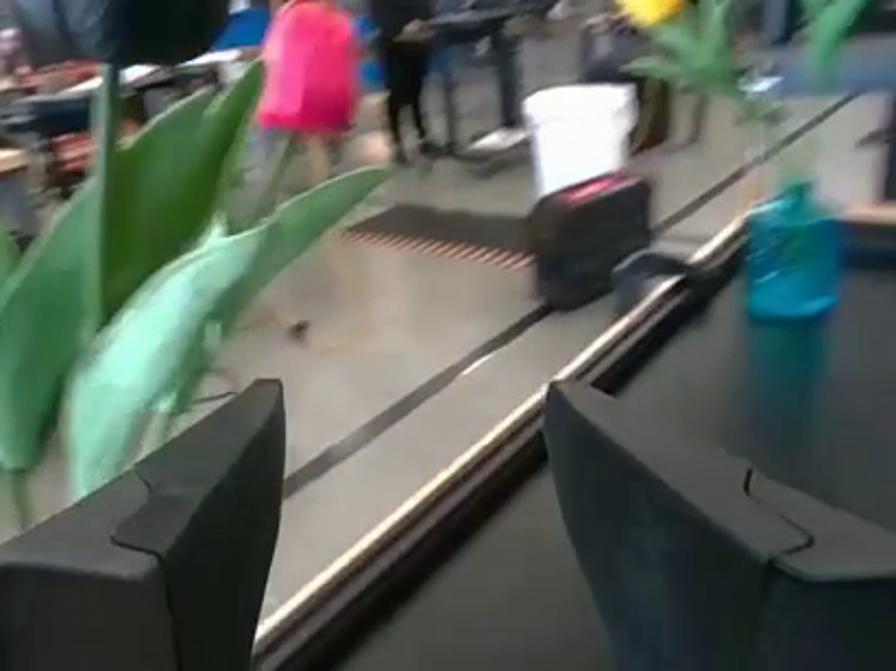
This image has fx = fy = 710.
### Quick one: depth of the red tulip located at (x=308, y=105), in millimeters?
Approximately 230 mm.

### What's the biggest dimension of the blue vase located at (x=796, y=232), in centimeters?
Approximately 10.9 cm.

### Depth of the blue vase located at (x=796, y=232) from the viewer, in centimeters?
Approximately 55.0 cm.

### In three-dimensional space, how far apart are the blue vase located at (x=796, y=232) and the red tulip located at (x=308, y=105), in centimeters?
Approximately 48.3 cm.

